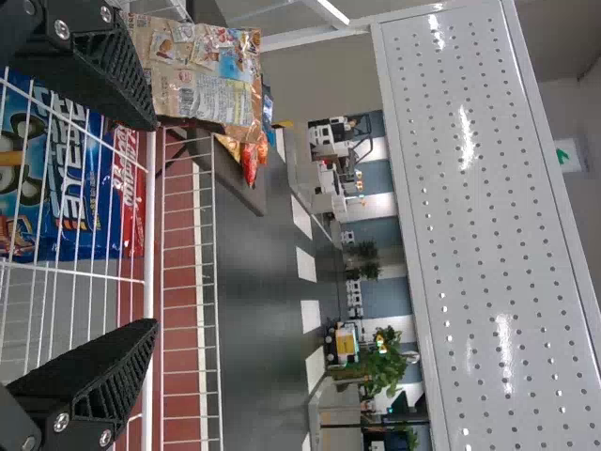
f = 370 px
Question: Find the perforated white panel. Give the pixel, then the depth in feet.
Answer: 488,225, 1.4 ft

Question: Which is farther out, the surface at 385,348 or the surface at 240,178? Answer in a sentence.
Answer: Checking the surface at 385,348 against the surface at 240,178, the farther from the camera turns out to be the surface at 385,348.

